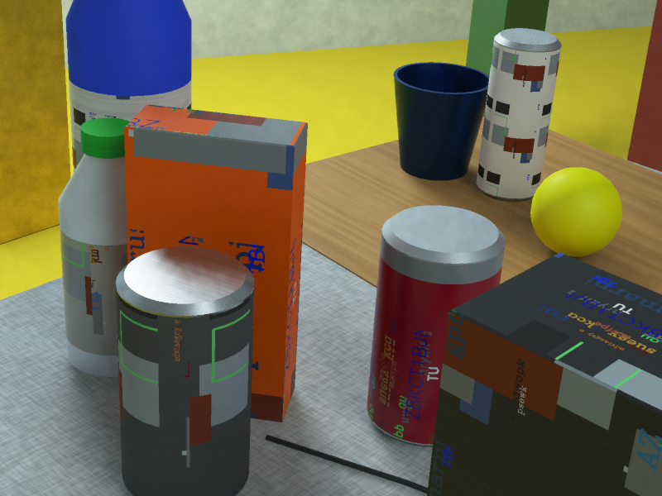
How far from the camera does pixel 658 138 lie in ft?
4.508

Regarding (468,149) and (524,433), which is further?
(468,149)

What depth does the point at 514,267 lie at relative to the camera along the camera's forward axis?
0.830 meters

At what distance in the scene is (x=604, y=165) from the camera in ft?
3.343

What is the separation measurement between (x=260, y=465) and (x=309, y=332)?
143 millimetres

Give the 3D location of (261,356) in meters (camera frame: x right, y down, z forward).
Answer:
(-0.038, 0.060, 0.626)

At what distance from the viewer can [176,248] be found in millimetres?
564

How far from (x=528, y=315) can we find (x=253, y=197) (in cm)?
25.2

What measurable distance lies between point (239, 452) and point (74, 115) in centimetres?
25.3

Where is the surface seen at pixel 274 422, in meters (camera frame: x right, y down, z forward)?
(-0.032, 0.099, 0.645)

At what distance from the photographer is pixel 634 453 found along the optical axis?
32.6cm

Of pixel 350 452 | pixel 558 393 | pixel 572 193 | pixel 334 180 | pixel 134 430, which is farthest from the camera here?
pixel 334 180

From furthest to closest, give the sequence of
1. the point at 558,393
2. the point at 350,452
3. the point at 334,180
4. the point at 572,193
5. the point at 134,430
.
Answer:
the point at 334,180 > the point at 572,193 > the point at 350,452 > the point at 134,430 > the point at 558,393

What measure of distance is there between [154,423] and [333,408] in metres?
0.145

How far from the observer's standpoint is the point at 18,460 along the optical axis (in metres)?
0.602

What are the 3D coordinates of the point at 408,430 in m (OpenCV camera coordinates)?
(0.043, 0.101, 0.624)

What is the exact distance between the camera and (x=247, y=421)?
0.569 meters

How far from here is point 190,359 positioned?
0.525m

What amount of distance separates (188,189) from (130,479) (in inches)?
5.92

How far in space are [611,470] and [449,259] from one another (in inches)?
9.87

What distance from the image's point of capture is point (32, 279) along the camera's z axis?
244.3 centimetres

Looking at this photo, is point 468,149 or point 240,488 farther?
point 468,149

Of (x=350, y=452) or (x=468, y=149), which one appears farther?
(x=468, y=149)
